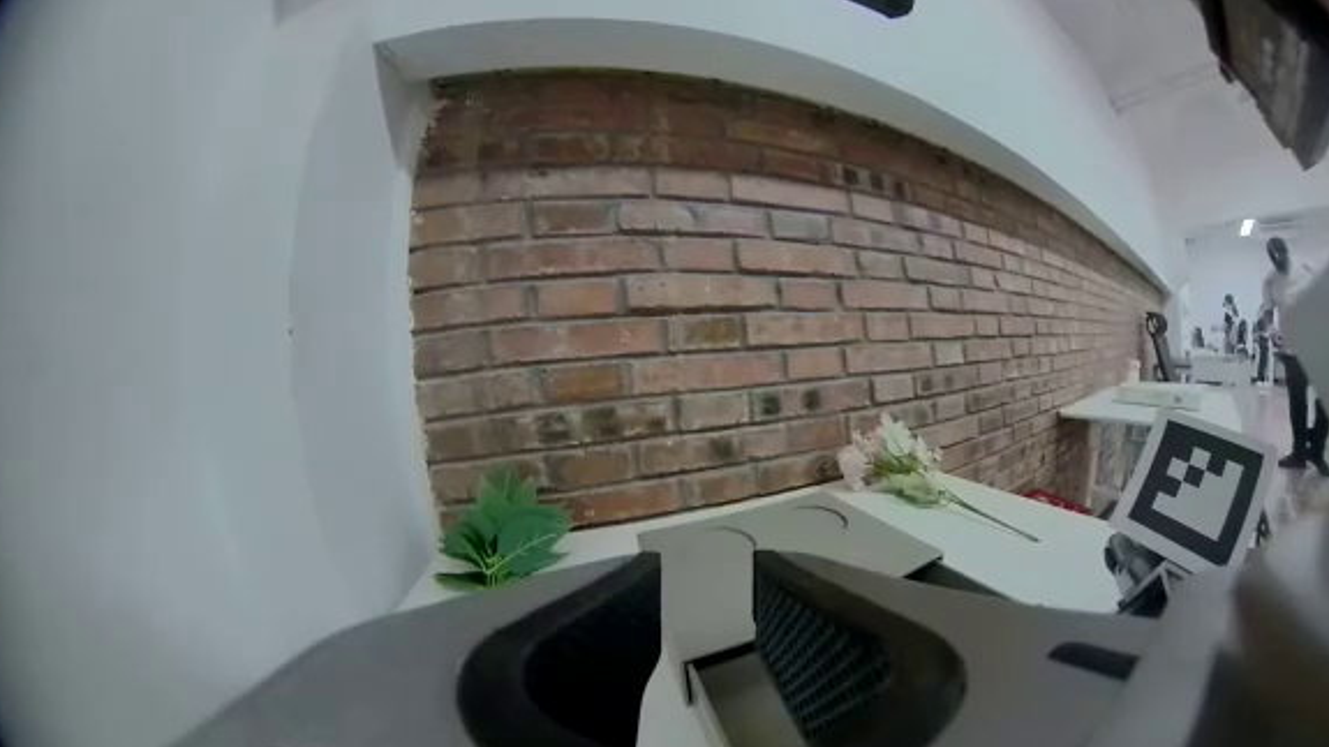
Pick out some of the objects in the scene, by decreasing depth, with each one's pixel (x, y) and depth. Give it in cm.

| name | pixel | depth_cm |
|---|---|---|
| white flower bouquet | [891, 459] | 48.6 |
| green leafy plant | [509, 535] | 32.2 |

